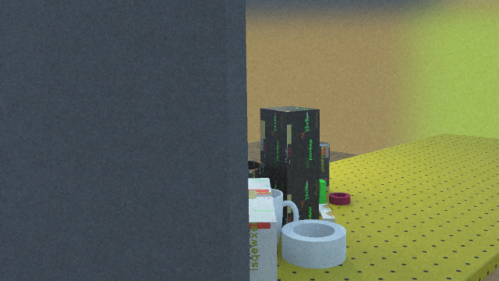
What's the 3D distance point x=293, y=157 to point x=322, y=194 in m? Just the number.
0.245
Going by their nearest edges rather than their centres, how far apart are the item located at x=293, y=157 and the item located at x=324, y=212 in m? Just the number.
0.021
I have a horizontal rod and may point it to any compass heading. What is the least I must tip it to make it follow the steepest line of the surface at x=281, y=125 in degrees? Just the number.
90
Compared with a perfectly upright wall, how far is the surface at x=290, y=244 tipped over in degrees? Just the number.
0
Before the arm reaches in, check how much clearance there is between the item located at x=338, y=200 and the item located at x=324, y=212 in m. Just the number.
0.024
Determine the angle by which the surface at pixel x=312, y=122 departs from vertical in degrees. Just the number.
0
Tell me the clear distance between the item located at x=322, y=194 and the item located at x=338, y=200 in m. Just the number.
0.012
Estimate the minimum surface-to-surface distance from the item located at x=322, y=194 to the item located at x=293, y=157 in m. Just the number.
0.098
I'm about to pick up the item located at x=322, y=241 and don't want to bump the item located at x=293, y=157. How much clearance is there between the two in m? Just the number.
0.070
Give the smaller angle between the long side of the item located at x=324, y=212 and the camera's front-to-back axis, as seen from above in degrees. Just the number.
1
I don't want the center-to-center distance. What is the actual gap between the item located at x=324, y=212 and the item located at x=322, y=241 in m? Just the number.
0.131
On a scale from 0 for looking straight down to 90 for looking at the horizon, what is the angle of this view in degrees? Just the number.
81
